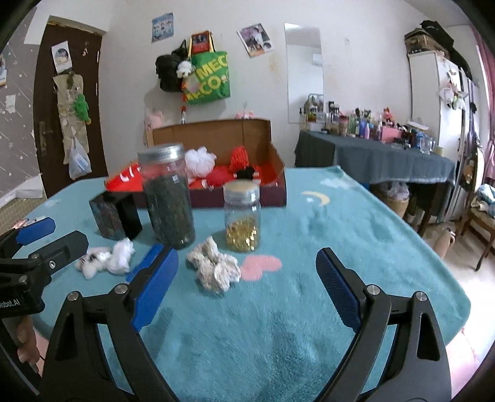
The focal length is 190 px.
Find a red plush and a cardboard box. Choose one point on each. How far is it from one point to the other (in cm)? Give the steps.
Red plush: at (239, 161), depth ≈ 47.8 cm
Cardboard box: at (220, 136), depth ≈ 52.2 cm
Difference in the image plane ≈ 10.0 cm
Depth difference = 52.2 - 47.8 = 4.4 cm
Straight-line distance = √(difference in the image plane² + depth difference²) = √(10.0² + 4.4²) = 10.9 cm
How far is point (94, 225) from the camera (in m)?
0.273
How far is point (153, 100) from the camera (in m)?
1.315
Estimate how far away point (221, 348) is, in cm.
11.2
